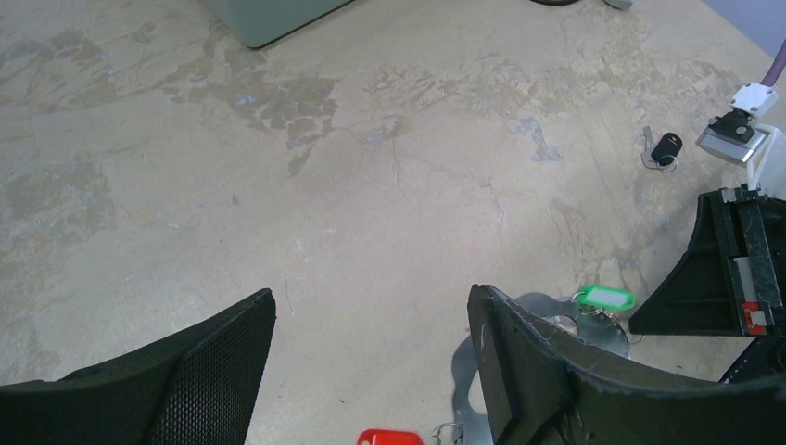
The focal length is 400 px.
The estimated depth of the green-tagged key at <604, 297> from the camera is 341 mm.
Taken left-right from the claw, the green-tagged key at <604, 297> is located 185 mm to the right.
